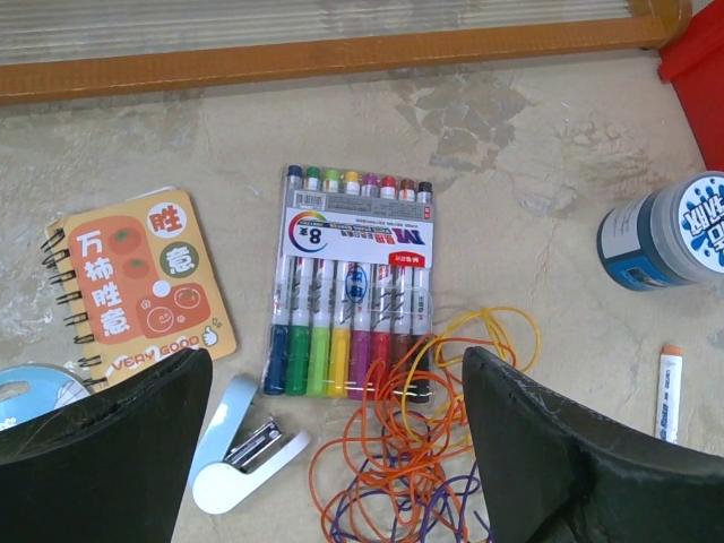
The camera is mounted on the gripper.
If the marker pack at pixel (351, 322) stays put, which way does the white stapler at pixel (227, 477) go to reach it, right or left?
Right
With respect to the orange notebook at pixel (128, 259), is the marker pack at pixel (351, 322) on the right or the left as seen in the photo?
Right
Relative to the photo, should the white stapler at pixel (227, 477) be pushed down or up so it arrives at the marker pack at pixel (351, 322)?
Up
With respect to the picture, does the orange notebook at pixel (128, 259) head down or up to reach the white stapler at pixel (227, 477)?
Down
